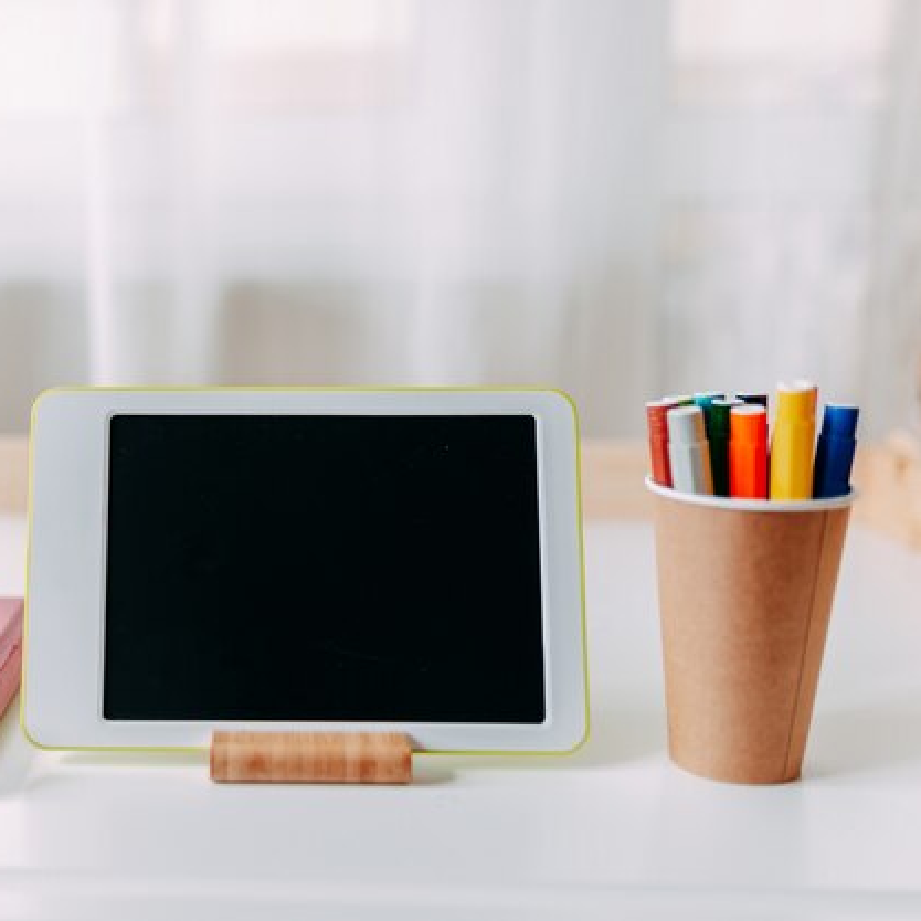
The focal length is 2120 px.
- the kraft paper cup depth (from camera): 76.3 centimetres
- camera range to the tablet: 80.8 centimetres
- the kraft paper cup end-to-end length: 10.2 centimetres
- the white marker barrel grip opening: 1.4 centimetres
